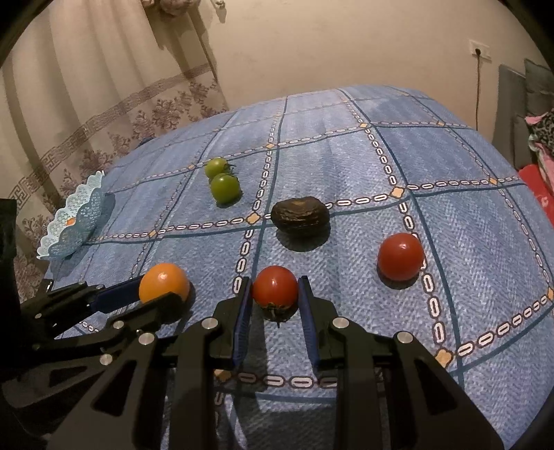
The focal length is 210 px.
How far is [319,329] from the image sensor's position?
7.5 cm

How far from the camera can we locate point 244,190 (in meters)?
0.218

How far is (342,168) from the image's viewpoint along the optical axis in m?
0.195

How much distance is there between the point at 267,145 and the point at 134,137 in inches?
24.24

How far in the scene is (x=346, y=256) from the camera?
0.445 ft

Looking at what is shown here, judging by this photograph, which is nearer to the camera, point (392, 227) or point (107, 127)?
point (392, 227)

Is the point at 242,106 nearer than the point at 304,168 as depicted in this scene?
No

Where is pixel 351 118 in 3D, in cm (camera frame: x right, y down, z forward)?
(10.7, -15.5, 25.9)

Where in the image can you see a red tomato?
(274, 288)

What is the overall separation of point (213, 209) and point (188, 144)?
23.5cm

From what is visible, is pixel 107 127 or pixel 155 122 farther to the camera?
pixel 155 122

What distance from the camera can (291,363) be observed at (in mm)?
101

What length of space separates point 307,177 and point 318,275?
10.6cm

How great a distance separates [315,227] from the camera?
5.54 inches

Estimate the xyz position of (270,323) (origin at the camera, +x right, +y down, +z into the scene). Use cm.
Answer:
(-0.3, 5.8, 12.1)

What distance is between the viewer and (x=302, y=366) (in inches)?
3.87

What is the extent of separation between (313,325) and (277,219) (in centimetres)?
8.6

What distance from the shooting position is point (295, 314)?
12.1cm
